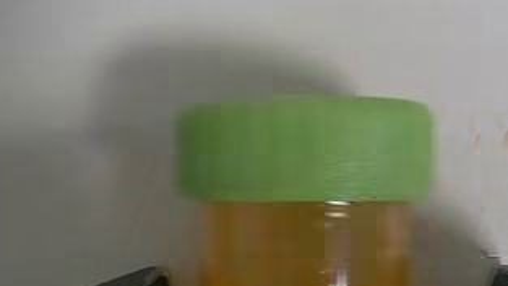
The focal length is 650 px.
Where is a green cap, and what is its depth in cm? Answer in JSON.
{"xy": [270, 150], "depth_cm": 7.8}
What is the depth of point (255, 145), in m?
0.078
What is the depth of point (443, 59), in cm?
10.0
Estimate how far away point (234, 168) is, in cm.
7.9
